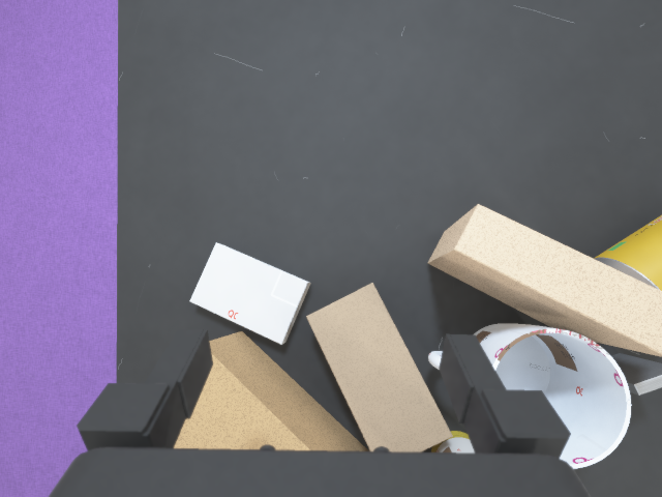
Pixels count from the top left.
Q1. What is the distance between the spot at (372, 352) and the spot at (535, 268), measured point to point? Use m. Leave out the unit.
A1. 0.142

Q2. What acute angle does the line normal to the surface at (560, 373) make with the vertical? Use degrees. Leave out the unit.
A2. 85

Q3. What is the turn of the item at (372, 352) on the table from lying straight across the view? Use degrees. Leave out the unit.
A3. 63

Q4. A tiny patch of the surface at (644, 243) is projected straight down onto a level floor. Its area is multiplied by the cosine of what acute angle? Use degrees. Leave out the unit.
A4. 60

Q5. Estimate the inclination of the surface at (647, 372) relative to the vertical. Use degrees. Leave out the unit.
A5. 0

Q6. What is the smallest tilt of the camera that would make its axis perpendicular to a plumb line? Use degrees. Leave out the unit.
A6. 80

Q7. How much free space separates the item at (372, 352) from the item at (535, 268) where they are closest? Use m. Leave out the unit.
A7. 0.058

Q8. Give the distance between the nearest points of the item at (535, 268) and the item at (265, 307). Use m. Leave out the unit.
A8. 0.119

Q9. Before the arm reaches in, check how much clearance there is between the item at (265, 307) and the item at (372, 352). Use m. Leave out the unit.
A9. 0.015

